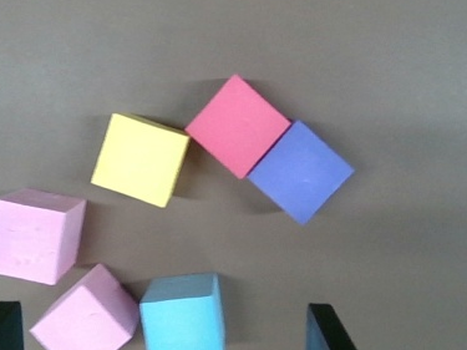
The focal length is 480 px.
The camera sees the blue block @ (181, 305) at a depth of 0.40 m.
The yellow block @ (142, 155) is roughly 0.06 m across.
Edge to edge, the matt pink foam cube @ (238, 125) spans 0.06 m.
